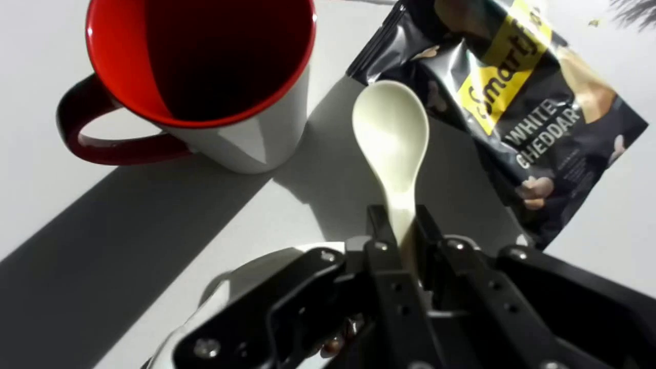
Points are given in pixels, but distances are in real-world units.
How far is the point at (260, 200) to the point at (44, 195)?
Somewhere around 5.3 in.

Which is the more faraway one, the point at (560, 244) or the point at (550, 125)?
The point at (560, 244) is deeper.

depth check: the point at (260, 200) beyond the point at (384, 102)? Yes or no?
yes

How far is the point at (44, 195) from where the picture was taken?
Around 9.3 in.

Estimate the distance from the camera to the point at (178, 164).
Approximately 9.5 in.

What distance separates the point at (212, 237) from the camera?
It's about 9.2 in away.

